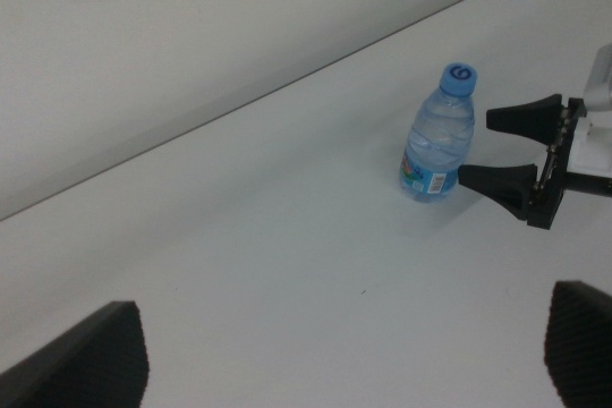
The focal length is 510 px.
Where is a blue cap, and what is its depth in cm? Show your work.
Location: (458, 78)
Opposite edges: (442, 74), (474, 84)
Apparent size = sqrt((474 - 442)^2 + (84 - 74)^2) = 34 px
Real size: about 3.0 cm
Depth = focal length * real size / apparent size = 510 * 3.0 / 34 = 45.0 cm
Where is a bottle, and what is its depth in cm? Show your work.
Location: (441, 132)
Opposite edges: (414, 123), (470, 141)
Apparent size = sqrt((470 - 414)^2 + (141 - 123)^2) = 59 px
Real size: about 5.8 cm
Depth = focal length * real size / apparent size = 510 * 5.8 / 59 = 50.1 cm
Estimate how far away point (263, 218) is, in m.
0.557
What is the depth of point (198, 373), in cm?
45.9
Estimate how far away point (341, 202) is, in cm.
57.1
